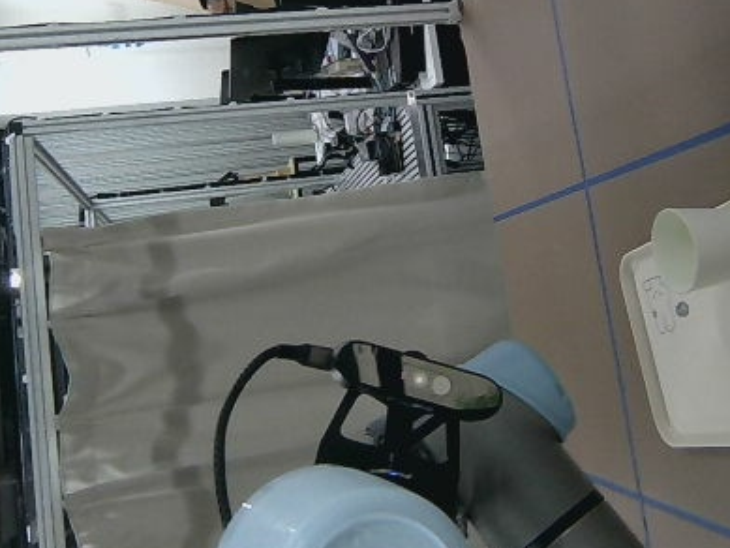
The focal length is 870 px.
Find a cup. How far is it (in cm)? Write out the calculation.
Pixel: (706, 246)
Edge pixels: (711, 209), (713, 284)
Size in the image = √((713 − 711)² + (284 − 209)²) = 75 px
Actual size ≈ 6.6 cm
Depth = focal length × actual size / size in the image = 870 × 6.6 / 75 = 76.6 cm
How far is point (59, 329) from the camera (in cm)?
190.8
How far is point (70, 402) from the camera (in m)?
1.888
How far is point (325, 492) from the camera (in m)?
0.348
